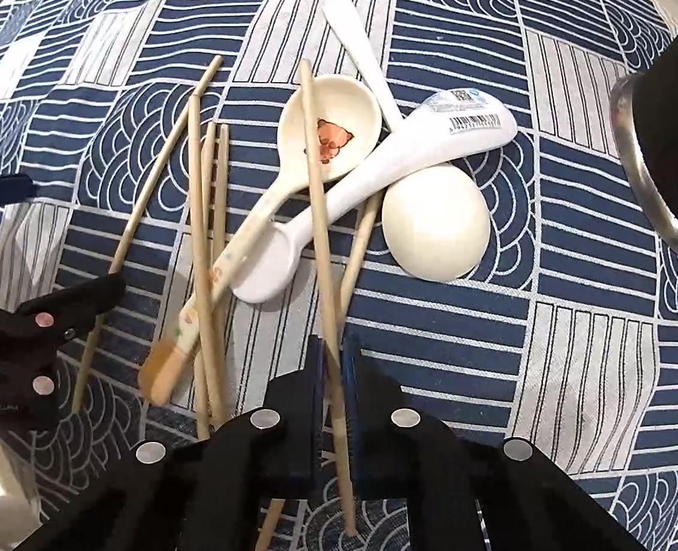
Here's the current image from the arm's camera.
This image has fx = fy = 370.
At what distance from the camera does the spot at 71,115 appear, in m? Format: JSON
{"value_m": 0.166}
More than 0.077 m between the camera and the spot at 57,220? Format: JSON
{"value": true}
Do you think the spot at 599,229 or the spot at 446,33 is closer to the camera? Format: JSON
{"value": "spot at 599,229"}
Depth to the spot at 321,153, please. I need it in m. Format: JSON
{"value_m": 0.146}
